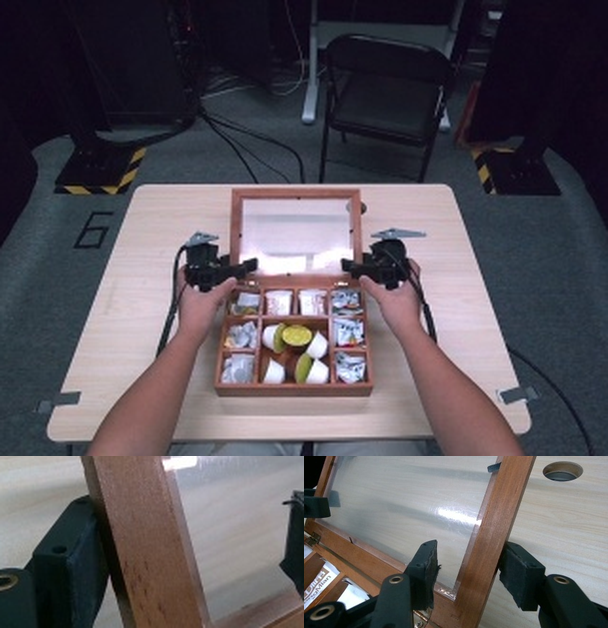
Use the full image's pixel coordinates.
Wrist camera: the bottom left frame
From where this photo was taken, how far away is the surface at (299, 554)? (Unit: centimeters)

Estimated at 9 cm.

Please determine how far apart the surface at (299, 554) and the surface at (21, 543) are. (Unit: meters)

Around 0.11 m.

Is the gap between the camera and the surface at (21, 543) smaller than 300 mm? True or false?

True.

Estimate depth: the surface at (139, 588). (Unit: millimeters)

It's roughly 79 mm from the lens.

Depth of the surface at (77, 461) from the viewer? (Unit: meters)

Maybe 0.18 m.

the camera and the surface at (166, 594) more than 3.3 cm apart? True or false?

True.

